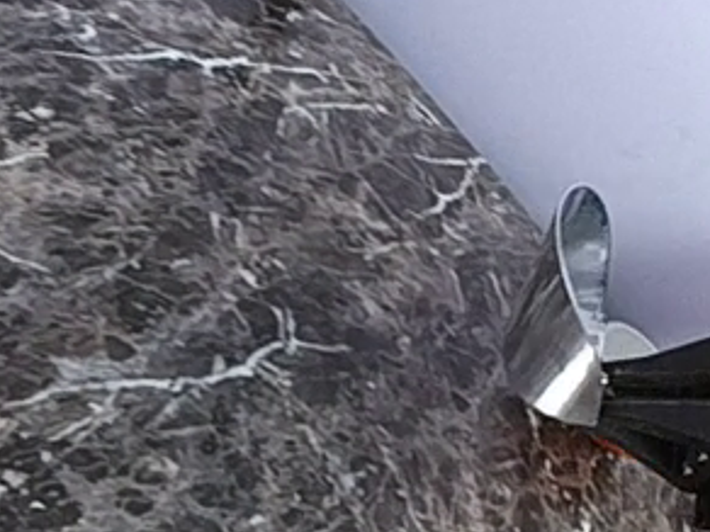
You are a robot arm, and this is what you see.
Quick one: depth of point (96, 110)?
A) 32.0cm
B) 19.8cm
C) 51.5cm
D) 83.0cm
C) 51.5cm
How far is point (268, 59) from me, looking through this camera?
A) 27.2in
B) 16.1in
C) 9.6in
A) 27.2in
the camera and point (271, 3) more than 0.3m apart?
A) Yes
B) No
A) Yes
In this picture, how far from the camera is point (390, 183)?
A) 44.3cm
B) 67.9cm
B) 67.9cm
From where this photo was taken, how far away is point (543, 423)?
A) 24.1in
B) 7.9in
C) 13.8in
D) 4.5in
A) 24.1in
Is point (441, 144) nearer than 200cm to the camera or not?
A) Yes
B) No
A) Yes
